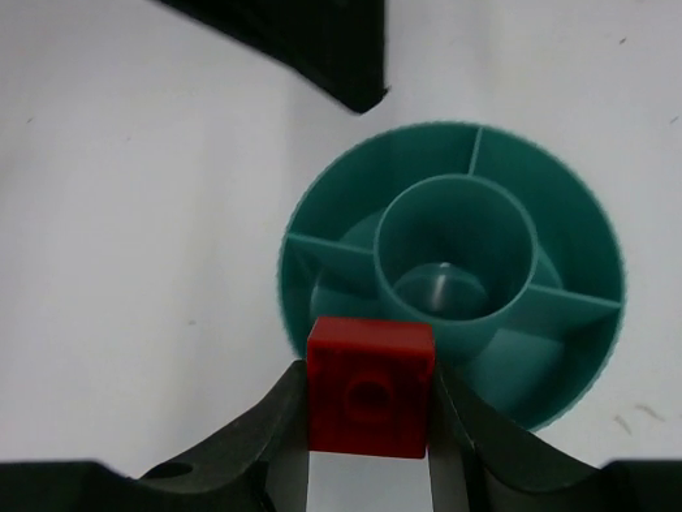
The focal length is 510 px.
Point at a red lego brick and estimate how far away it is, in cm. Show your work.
Location: (370, 374)
Opposite edges: (362, 454), (373, 320)
Size in pixels = √((373 − 362)² + (454 − 320)²) = 134 px
Real size ≈ 3.5 cm
Distance = focal length × real size / size in pixels = 510 × 3.5 / 134 = 13.3 cm
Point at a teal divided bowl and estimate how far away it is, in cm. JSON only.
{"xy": [566, 353], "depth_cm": 25.5}
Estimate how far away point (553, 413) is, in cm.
20.1
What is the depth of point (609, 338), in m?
0.209
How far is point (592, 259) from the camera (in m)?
0.240
